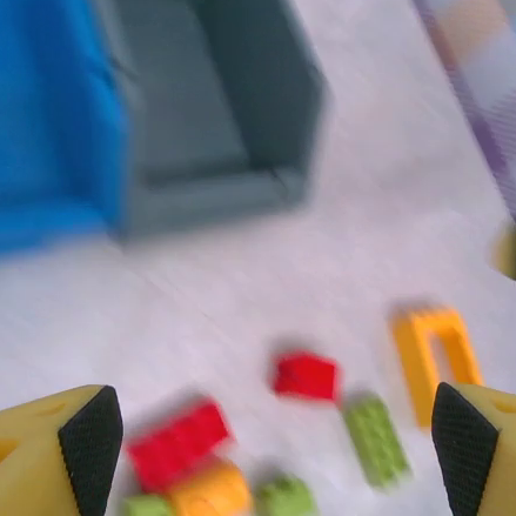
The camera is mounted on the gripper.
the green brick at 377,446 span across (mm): 35
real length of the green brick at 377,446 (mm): 68
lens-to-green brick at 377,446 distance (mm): 362
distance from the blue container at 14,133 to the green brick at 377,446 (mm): 359
